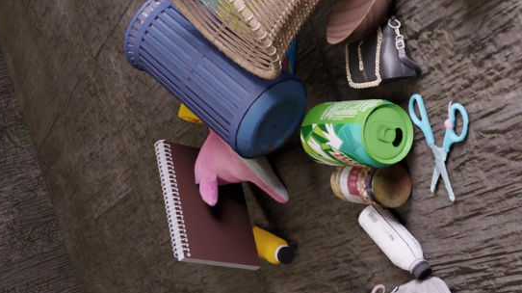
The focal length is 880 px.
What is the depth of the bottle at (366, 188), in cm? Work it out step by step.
Edge pixels: (331, 188), (412, 184)
Actual span across the view: about 10.5 cm
Span in pixels = sqrt((412 - 331)^2 + (188 - 184)^2) = 81 px
Depth = focal length * actual span / span in pixels = 880 * 10.5 / 81 = 114.1 cm
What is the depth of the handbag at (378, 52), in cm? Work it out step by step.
Edge pixels: (345, 71), (406, 45)
Actual span across the view: about 8.0 cm
Span in pixels = sqrt((406 - 345)^2 + (71 - 45)^2) = 66 px
Depth = focal length * actual span / span in pixels = 880 * 8.0 / 66 = 106.7 cm
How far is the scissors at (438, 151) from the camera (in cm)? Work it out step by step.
Edge pixels: (451, 102), (434, 191)
Actual span across the view: about 10.7 cm
Span in pixels = sqrt((451 - 434)^2 + (191 - 102)^2) = 91 px
Depth = focal length * actual span / span in pixels = 880 * 10.7 / 91 = 103.5 cm
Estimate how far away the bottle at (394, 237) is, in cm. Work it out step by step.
Edge pixels: (365, 207), (427, 277)
Actual span across the view: about 11.9 cm
Span in pixels = sqrt((427 - 365)^2 + (277 - 207)^2) = 94 px
Depth = focal length * actual span / span in pixels = 880 * 11.9 / 94 = 111.4 cm
